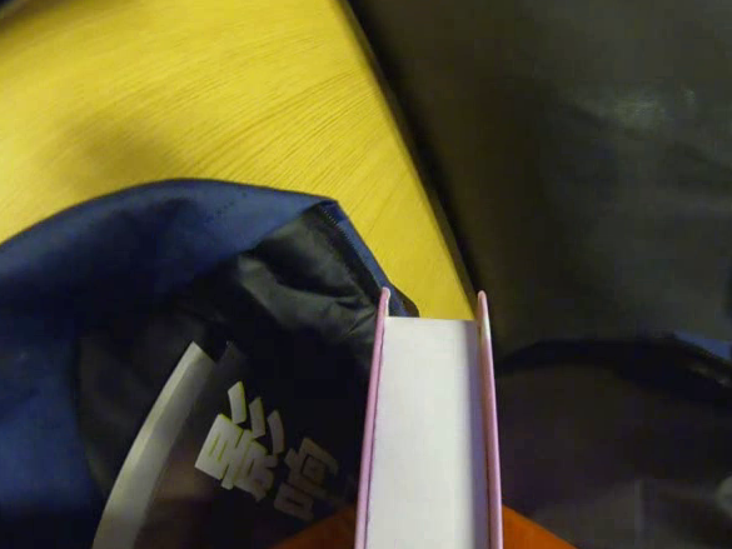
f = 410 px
What's the camera's distance to point column 471, row 115 (cm)? Answer: 29.5 cm
How far off is point column 548, row 69 from whoever took this picture (cm)? Answer: 22.8 cm
When you look at this picture and think about how far things are from the camera, which would you say is nearer, point column 516, row 258 or point column 432, row 41? Answer: point column 432, row 41
distance from point column 471, row 115 to point column 448, row 512 (cm)? Answer: 31.0 cm
Point column 548, row 69 is how far from point column 516, row 258 (cm)? Answer: 22.7 cm
How far does the camera sit from point column 153, row 105 (cm)? Answer: 16.8 cm
Looking at this photo, what's the depth of point column 479, row 139 (cm)? Answer: 31.0 cm
Point column 448, row 512 — depth (cm)? Answer: 8.3 cm
